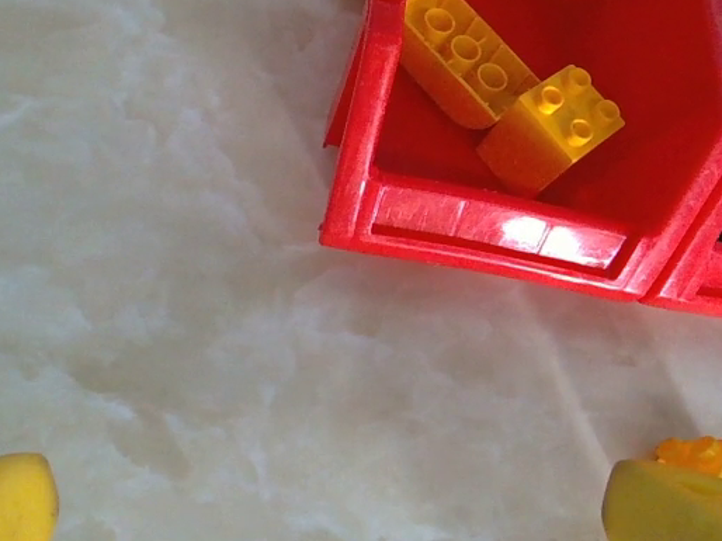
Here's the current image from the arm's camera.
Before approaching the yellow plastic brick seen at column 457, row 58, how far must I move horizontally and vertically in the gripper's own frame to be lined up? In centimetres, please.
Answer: Go 5.1 cm to the right and 5.6 cm up.
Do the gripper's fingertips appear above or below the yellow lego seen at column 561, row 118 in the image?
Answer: The gripper's fingertips appear below the yellow lego seen at column 561, row 118 in the image.
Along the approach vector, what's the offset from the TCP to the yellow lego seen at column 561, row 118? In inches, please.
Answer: The yellow lego seen at column 561, row 118: 5.5 in.
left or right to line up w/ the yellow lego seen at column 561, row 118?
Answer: Pretty sure it's right.
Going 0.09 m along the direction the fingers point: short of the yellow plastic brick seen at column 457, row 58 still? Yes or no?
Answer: yes
